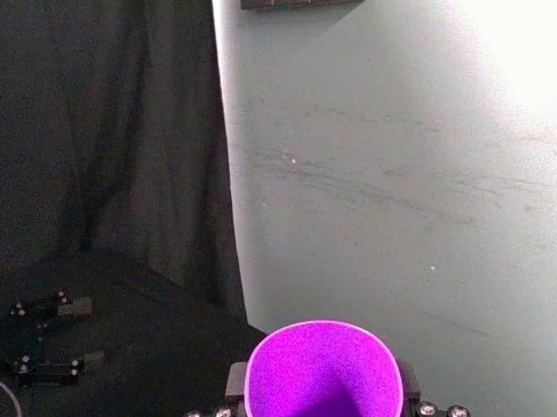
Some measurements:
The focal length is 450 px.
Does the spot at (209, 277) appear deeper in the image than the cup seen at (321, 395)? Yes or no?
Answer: Yes.
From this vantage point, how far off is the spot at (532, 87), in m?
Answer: Around 0.599 meters.
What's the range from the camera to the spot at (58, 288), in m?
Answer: Around 0.781 meters.
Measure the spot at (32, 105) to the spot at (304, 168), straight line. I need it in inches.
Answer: Around 19.9 inches.
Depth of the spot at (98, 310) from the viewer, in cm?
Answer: Around 71.2 centimeters.
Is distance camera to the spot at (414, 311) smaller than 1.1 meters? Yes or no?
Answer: Yes.
